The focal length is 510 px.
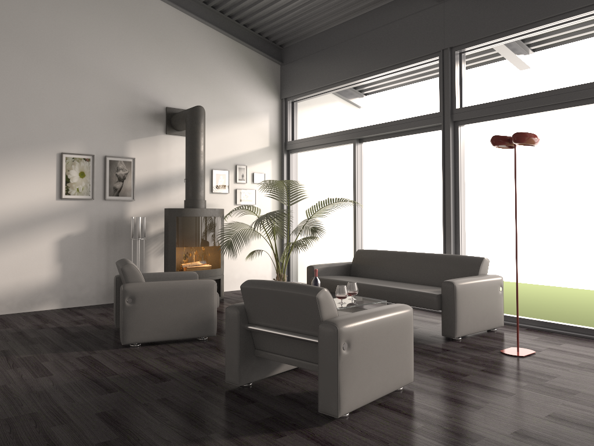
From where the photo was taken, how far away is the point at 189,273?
213 inches

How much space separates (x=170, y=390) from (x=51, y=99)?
4.49m

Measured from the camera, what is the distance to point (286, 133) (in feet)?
27.6

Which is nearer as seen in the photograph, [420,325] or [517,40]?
[420,325]

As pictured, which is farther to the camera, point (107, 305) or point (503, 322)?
point (107, 305)

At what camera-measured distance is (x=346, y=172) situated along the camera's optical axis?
9394mm

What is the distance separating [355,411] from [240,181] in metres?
5.39

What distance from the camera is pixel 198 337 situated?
15.2 feet

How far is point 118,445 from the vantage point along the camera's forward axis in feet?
8.25

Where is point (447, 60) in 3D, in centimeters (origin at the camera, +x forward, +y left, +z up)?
(598, -175, 165)

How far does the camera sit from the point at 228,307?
11.1 feet

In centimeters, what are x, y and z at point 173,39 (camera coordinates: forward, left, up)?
(736, 176, 234)

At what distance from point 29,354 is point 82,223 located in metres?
2.58

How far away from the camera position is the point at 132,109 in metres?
6.95

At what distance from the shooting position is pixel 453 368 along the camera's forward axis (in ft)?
12.4

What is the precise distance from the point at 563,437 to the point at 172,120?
6036 millimetres

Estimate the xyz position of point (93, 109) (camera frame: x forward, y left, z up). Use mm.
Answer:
(6634, 2631, 1207)

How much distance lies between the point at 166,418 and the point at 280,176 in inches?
231

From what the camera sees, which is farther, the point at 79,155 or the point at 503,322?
the point at 79,155

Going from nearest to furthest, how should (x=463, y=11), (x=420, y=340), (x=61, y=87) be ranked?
(x=420, y=340) < (x=463, y=11) < (x=61, y=87)

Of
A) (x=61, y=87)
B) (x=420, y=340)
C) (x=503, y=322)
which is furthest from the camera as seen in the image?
(x=61, y=87)

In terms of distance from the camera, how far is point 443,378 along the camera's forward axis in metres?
3.55

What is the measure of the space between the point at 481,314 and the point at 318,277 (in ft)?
6.26
